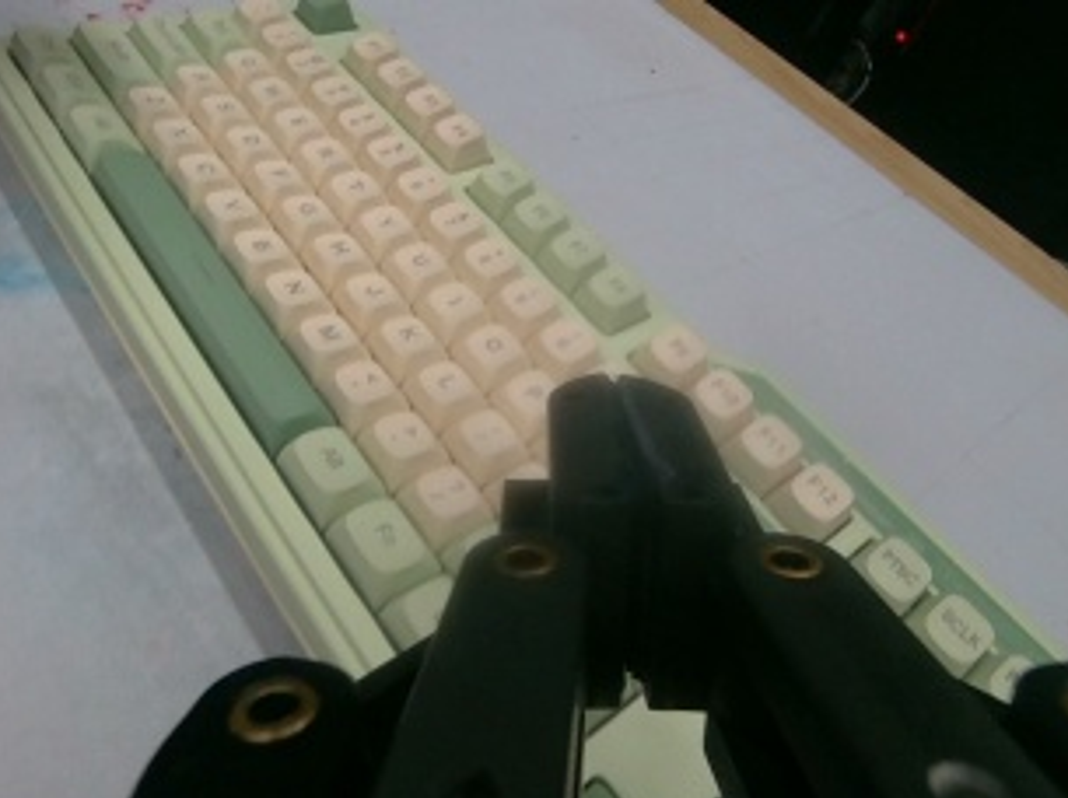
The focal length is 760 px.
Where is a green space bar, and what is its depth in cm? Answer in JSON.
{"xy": [267, 386], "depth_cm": 18.7}
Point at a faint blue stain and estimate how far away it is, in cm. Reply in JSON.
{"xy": [5, 260], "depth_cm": 22.4}
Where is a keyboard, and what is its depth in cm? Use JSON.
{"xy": [358, 288], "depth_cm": 21.4}
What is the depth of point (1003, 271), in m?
0.390
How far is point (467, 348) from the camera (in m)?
0.210
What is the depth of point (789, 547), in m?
0.075
